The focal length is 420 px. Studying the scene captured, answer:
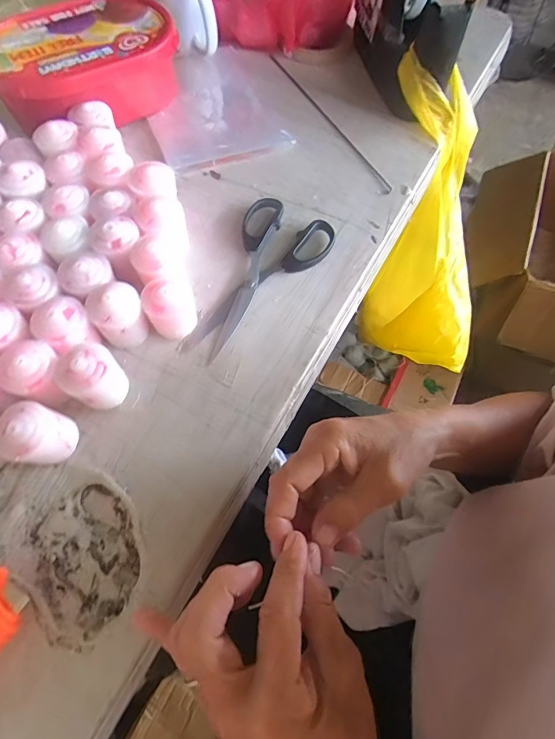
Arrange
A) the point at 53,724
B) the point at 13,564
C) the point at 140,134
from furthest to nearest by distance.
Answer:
the point at 140,134 > the point at 13,564 > the point at 53,724

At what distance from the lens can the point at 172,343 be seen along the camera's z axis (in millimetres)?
337

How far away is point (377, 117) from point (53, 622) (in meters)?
0.531

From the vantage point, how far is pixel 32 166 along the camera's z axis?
357 millimetres

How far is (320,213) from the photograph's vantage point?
1.316ft

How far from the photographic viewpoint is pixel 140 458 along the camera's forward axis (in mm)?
300

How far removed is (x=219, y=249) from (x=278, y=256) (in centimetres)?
5.4

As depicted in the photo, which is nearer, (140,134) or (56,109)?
(56,109)

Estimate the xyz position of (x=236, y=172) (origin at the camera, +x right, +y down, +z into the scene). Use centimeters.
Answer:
(-4.1, -19.7, 42.1)

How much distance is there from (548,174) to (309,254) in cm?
73.0

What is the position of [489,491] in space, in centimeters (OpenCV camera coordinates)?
(16.2, 9.3, 32.3)

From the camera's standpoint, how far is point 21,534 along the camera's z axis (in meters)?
0.282

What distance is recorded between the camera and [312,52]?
49.5 cm

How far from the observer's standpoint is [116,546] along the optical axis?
28.3 cm

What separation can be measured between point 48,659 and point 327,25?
64.5cm

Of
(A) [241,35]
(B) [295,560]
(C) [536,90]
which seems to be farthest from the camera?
(C) [536,90]

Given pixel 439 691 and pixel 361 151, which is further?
pixel 361 151

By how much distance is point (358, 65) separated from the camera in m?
0.508

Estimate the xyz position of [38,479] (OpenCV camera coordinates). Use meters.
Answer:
(-0.168, 0.077, 0.297)

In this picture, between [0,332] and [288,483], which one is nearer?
[288,483]

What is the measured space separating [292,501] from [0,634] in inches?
7.14

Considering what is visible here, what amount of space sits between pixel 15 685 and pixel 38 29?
0.567m

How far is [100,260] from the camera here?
322 millimetres
